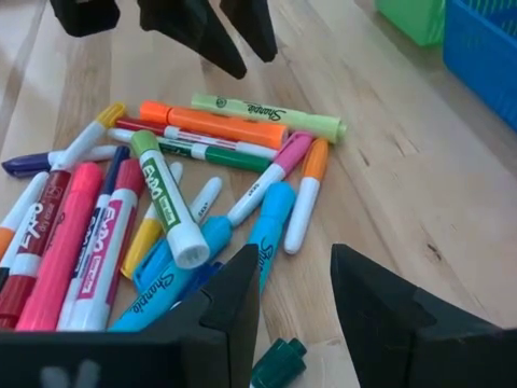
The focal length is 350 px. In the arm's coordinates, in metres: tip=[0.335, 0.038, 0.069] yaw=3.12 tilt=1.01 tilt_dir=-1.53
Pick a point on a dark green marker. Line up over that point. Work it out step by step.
Dark green marker: pixel (282, 361)
Spot straight below the gripper: (297, 335)
Offset right in the image ≈ -0.008 m
Offset up in the image ≈ -0.015 m
Image right, in the arm's axes = (cos(yaw), sin(yaw)) = (cos(3.12), sin(3.12)) = (-1.000, 0.022)
Image up, in the arm's axes = (-sin(yaw), cos(yaw)) = (-0.022, -1.000)
Move = offset right × image right + offset up × image up = -0.008 × (-1.000, 0.022) + (-0.015) × (-0.022, -1.000) = (0.008, 0.015) m
New position = tip + move = (0.335, 0.038) + (0.008, 0.015) = (0.343, 0.053) m
Distance to move = √(0.008² + 0.015²) = 0.017 m
Lined up before the move (within 0.02 m)? 0.017 < 0.02, so yes
